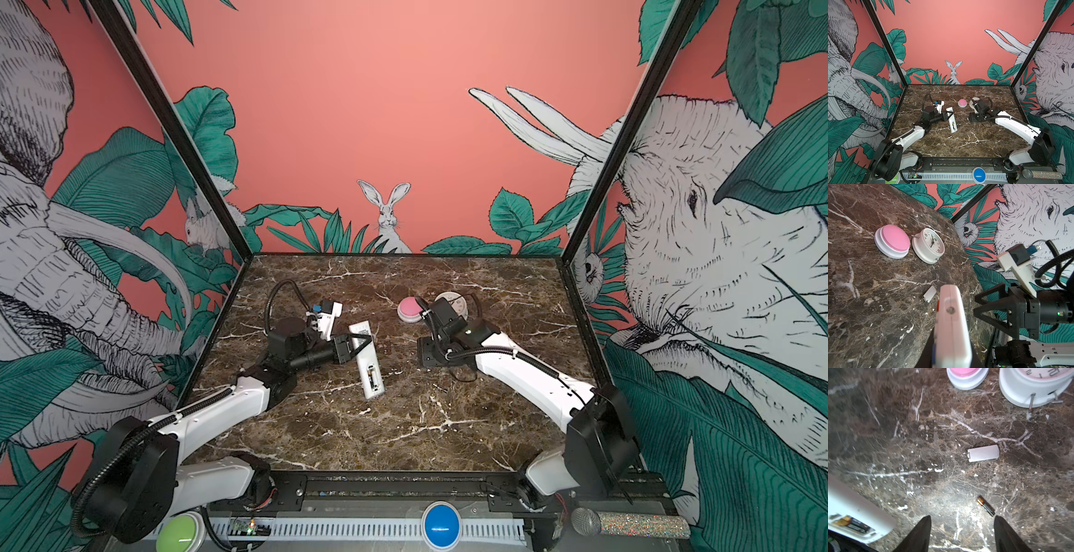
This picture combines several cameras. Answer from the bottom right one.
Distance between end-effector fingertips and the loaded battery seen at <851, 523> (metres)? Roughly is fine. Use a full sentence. The loaded battery seen at <851, 523> is located 0.15 metres from the end effector's fingertips.
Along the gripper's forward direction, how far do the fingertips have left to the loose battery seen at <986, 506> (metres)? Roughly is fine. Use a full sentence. In the gripper's forward direction, the gap from the tips to the loose battery seen at <986, 506> measures 0.09 metres.
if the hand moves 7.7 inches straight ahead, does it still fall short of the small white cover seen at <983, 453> No.
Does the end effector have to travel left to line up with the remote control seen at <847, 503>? Yes.
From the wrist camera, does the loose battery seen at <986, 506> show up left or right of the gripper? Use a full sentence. Relative to the end effector, the loose battery seen at <986, 506> falls on the right.
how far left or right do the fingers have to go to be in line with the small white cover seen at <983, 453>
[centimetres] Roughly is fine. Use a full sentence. Lining my fingers up with the small white cover seen at <983, 453> takes a sideways move of 5 centimetres right.
